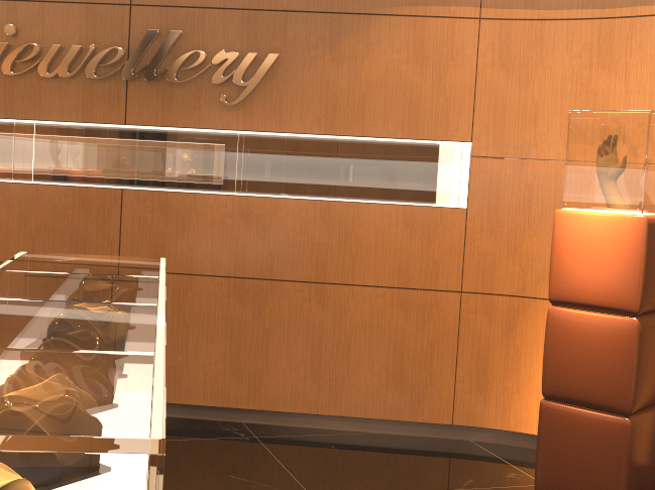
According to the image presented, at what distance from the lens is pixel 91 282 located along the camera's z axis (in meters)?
2.83

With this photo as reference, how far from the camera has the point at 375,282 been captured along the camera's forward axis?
18.3ft

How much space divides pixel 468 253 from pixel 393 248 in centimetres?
46

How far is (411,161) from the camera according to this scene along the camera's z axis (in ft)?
18.1

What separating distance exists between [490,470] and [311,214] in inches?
71.6

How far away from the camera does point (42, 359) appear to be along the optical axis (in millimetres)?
1710

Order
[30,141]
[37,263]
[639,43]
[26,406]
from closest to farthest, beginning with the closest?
[26,406] < [37,263] < [639,43] < [30,141]

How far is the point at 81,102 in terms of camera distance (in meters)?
5.51

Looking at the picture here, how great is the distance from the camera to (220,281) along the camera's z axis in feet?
18.3

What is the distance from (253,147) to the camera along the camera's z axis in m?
5.53

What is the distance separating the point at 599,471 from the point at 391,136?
7.32ft

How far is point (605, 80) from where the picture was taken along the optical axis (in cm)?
530

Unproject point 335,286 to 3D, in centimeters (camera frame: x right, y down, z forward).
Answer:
(5, 26, 559)

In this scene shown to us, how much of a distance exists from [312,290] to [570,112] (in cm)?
190

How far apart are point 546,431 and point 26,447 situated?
12.6 feet

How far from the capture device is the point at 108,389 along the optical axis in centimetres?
152

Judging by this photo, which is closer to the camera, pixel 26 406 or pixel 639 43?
pixel 26 406

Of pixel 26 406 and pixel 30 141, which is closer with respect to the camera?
pixel 26 406

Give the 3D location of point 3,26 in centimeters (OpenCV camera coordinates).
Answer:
(-204, -138, 547)

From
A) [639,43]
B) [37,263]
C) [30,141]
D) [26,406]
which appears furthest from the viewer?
[30,141]

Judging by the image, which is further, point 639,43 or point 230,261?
point 230,261

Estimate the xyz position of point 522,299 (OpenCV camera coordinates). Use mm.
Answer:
(1172, 331, 5544)

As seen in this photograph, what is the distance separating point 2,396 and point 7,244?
443 centimetres
